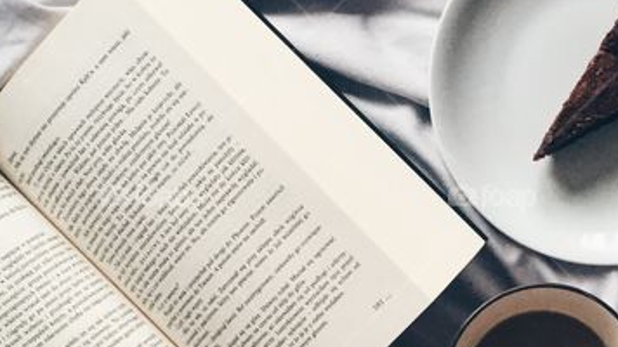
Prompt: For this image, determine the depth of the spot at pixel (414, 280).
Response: 77.3 centimetres

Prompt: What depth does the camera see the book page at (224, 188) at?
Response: 78.1 centimetres

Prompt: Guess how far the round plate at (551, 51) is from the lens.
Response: 80.9 centimetres

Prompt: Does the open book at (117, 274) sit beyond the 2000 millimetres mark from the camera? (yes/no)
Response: no

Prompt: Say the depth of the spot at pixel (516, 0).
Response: 80.7 centimetres

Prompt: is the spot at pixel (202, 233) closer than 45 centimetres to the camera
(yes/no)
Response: no

